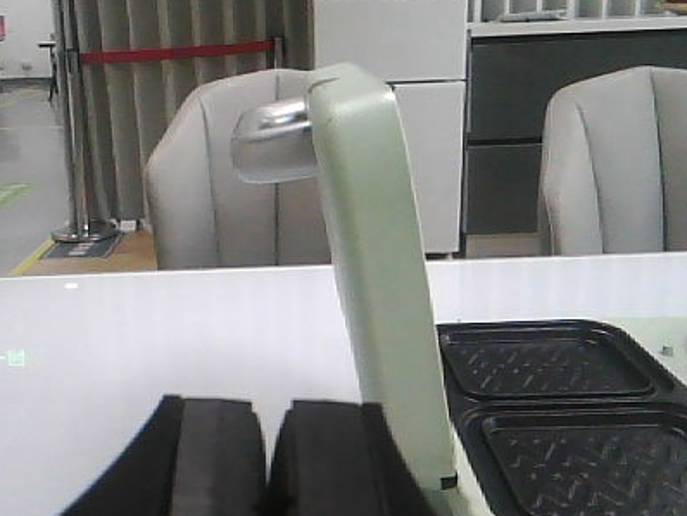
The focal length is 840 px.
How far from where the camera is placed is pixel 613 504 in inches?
15.64

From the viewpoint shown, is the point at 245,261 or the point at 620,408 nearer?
the point at 620,408

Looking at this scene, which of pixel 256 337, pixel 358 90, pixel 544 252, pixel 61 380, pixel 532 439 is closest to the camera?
pixel 358 90

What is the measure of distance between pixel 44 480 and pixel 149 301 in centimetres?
33.3

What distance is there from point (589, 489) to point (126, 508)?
1.181 feet

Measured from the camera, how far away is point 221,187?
160.5cm

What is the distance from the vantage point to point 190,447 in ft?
0.334

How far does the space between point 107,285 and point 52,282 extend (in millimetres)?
67

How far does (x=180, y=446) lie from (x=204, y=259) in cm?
151.1

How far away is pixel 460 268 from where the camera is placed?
3.039ft

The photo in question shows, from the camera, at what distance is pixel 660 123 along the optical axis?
1436 millimetres

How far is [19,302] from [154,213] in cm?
70.4

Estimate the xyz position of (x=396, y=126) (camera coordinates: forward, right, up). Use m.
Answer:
(0.316, 0.019, 0.048)

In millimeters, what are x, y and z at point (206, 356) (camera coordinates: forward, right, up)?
(697, -114, -82)

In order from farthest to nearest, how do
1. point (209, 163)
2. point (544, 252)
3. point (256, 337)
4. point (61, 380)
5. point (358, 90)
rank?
point (209, 163) → point (544, 252) → point (256, 337) → point (61, 380) → point (358, 90)

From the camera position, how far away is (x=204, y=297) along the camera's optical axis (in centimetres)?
84.0

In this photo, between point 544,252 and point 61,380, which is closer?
point 61,380

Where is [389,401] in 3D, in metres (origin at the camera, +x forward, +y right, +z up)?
(0.338, 0.018, -0.057)

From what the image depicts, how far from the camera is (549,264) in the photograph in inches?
36.56

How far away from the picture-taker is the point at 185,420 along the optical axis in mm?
109

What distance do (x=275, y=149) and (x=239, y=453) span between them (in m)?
0.266

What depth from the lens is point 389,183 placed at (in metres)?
0.315

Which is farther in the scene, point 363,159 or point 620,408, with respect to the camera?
point 620,408
